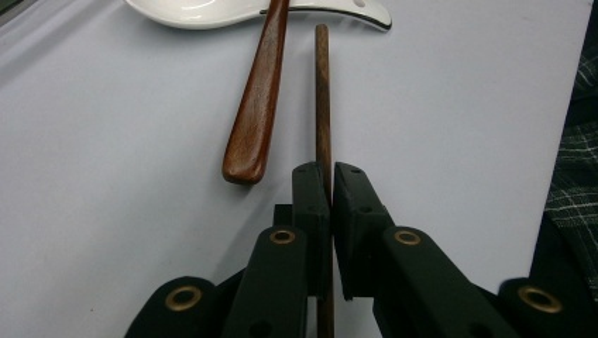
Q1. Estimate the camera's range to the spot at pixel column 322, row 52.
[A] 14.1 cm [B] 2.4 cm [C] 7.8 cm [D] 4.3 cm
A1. A

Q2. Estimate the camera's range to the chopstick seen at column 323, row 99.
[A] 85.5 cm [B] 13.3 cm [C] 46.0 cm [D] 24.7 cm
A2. B

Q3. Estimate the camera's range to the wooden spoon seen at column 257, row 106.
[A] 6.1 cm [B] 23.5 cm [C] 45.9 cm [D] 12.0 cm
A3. D

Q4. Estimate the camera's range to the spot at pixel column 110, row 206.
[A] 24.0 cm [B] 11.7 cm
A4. B

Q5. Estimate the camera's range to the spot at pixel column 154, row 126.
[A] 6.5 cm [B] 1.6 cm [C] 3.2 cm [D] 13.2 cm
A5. D

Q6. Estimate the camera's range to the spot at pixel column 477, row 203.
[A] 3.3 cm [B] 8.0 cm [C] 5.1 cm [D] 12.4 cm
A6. D

